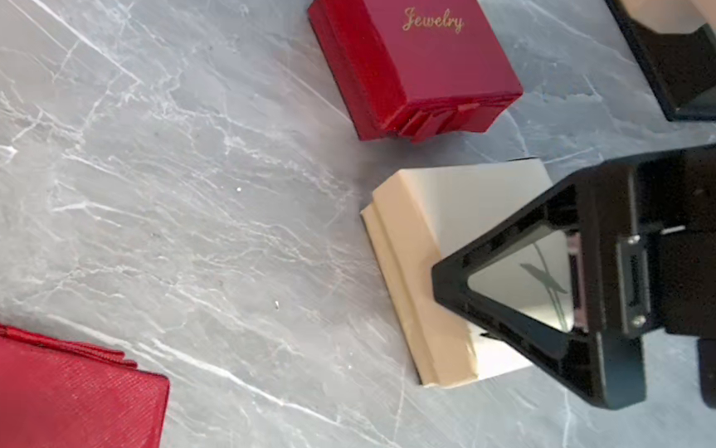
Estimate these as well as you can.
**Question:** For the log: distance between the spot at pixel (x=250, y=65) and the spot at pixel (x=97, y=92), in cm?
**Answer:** 9

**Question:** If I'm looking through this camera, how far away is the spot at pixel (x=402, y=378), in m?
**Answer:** 0.26

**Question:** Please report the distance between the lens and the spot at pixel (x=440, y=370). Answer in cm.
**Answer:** 26

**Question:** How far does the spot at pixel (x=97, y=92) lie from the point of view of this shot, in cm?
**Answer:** 23

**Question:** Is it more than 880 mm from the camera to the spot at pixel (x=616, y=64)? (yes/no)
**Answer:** no

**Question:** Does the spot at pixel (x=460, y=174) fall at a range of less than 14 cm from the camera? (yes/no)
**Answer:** no

